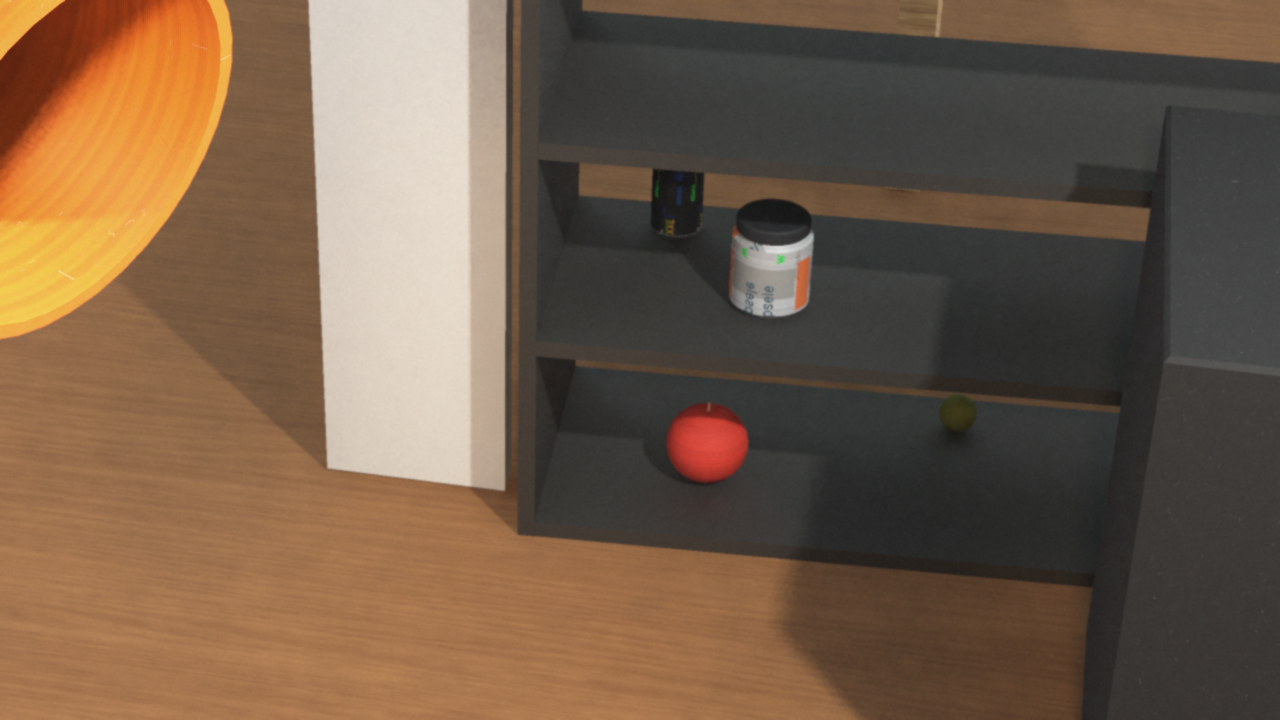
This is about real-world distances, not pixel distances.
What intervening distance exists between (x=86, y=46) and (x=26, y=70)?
0.014 metres

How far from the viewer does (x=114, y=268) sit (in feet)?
1.593

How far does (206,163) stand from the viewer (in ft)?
10.614

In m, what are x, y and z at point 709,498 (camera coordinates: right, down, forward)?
(0.070, 0.140, 2.608)

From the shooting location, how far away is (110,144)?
49.2 centimetres

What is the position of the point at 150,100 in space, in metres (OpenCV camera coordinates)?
(-0.093, -0.049, 0.489)

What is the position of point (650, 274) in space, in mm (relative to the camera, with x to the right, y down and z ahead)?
(10, -85, 2569)

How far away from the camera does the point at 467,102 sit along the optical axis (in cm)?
240.9

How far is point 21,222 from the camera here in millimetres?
487

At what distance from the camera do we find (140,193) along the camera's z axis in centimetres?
49.0

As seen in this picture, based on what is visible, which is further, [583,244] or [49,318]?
[583,244]

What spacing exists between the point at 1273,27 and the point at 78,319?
1.786 metres

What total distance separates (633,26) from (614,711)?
2.265 feet

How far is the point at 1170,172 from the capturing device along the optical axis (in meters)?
2.054

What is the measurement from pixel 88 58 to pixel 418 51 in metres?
1.915

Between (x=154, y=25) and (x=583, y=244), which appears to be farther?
(x=583, y=244)

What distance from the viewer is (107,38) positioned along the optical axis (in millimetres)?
488

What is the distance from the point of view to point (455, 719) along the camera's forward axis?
7.631 feet

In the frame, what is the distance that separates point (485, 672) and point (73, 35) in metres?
1.926

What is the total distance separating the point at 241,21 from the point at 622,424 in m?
1.168
